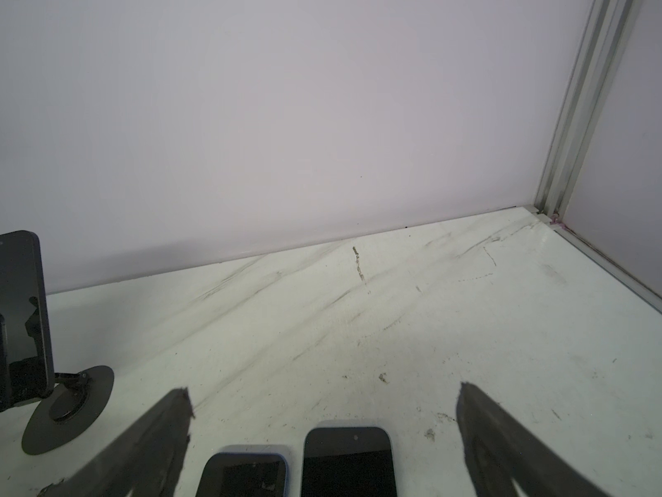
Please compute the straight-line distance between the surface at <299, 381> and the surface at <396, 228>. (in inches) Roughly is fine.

Around 12 inches, point to point.

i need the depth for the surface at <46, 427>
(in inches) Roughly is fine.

About 11 inches from the camera.

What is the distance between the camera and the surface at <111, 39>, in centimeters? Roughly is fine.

Maybe 30 centimeters.

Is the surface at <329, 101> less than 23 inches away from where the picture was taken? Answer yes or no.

yes

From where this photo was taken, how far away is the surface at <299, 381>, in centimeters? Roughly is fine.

I'd say 28 centimeters.

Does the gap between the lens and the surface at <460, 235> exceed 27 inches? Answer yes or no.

no

